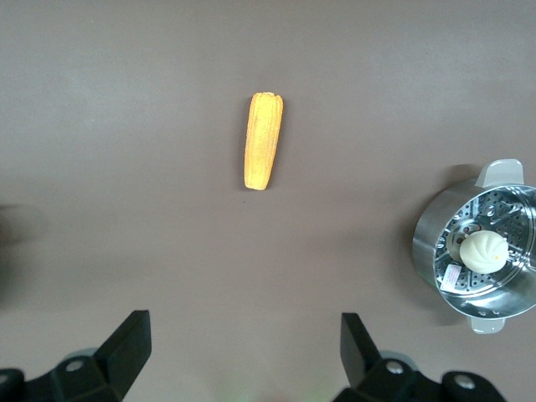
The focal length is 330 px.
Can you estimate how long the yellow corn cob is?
6.0 in

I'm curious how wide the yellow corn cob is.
1.9 in

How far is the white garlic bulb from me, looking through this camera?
22.2 in

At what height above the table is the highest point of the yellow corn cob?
1.9 in

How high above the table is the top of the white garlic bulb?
2.1 in

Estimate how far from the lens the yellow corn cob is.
19.5 in

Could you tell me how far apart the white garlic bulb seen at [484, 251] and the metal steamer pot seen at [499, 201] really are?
3.8 in

